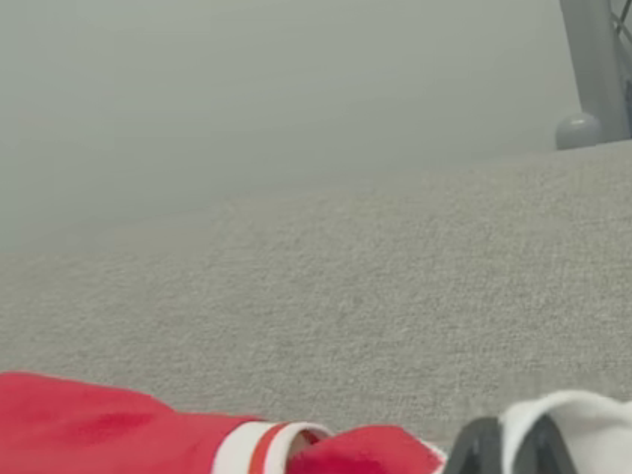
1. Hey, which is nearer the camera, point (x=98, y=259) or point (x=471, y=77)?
point (x=98, y=259)
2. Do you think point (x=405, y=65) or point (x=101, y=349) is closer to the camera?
point (x=101, y=349)
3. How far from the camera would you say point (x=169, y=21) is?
26.2 in
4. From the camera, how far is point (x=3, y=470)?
6.9 in
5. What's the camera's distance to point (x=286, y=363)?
9.9 in
